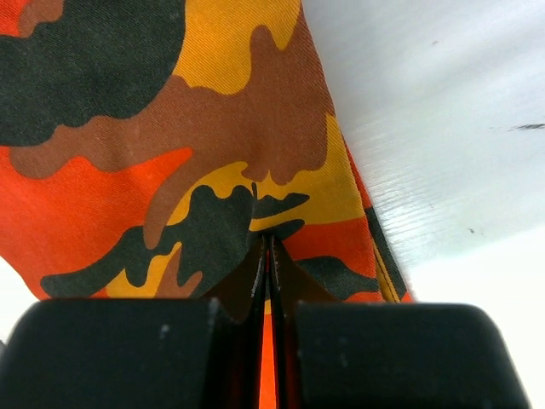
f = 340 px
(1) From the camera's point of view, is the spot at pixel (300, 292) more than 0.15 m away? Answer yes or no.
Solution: no
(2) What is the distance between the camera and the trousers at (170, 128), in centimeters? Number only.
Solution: 13.5
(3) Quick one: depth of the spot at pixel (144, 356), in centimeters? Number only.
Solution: 3.2
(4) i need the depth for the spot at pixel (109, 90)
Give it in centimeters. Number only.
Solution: 13.2
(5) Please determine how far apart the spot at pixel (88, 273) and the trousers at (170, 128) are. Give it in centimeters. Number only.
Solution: 9.9
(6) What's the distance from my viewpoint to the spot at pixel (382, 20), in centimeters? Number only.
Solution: 10.9
